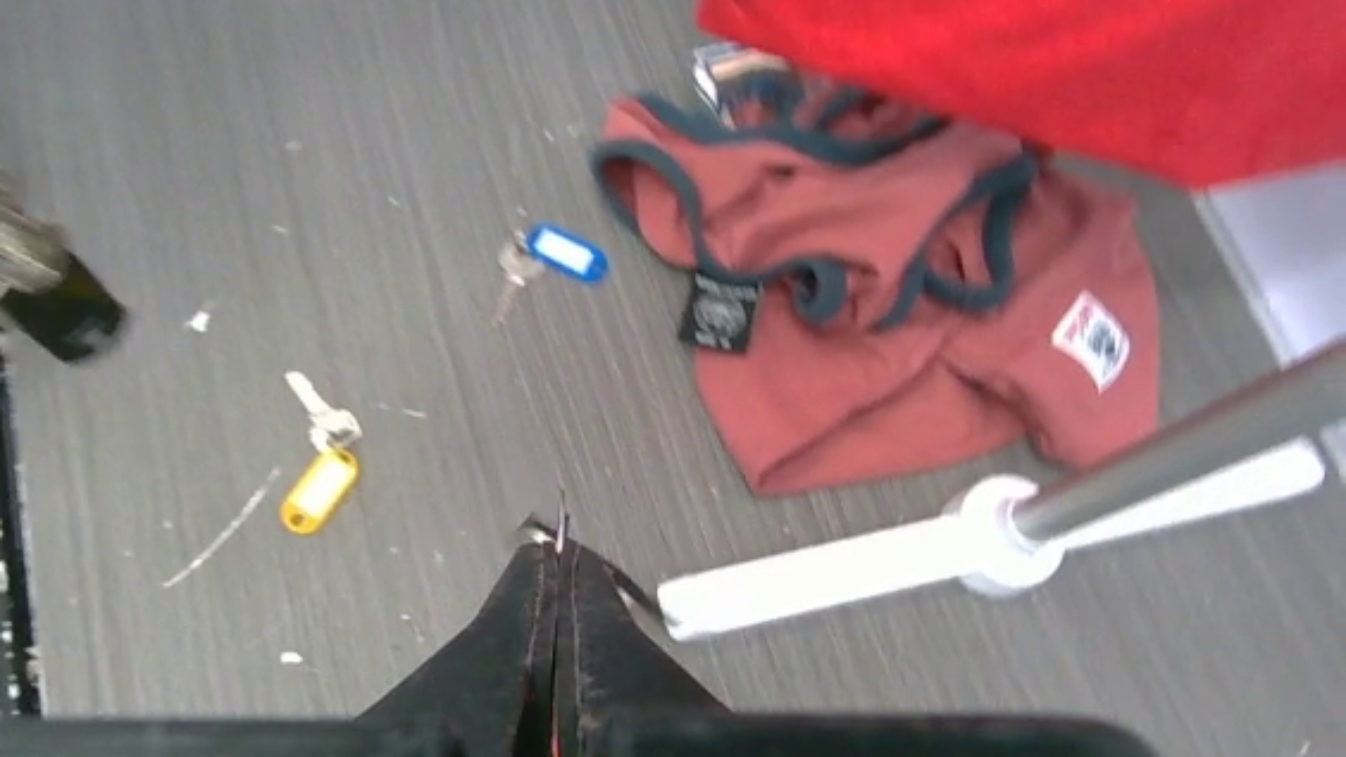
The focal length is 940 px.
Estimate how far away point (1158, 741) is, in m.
0.470
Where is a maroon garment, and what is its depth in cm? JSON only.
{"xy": [894, 315], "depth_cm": 48.4}
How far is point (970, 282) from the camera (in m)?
0.493
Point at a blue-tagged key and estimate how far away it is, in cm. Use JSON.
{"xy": [563, 255], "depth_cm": 52.8}
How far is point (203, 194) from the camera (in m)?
0.529
